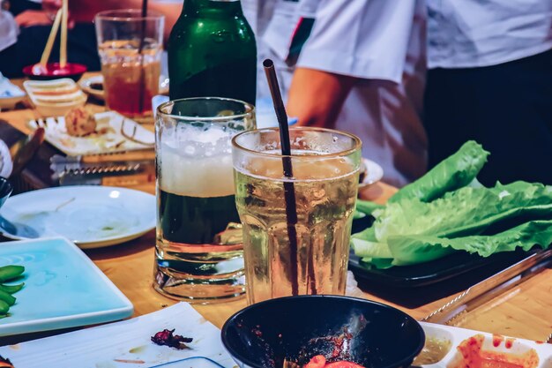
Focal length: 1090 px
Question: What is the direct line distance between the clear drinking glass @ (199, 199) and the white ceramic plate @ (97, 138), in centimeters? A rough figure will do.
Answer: About 42 cm, straight-line.

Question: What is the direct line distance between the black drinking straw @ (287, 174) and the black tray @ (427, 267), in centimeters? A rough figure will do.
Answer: About 18 cm, straight-line.

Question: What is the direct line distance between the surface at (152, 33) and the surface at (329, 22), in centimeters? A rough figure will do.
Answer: About 27 cm, straight-line.

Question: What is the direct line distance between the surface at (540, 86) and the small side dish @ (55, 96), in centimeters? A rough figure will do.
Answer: About 70 cm, straight-line.

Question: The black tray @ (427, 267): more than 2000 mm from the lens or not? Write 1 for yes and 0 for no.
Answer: 0

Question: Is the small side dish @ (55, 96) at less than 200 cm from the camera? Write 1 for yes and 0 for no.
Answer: 1

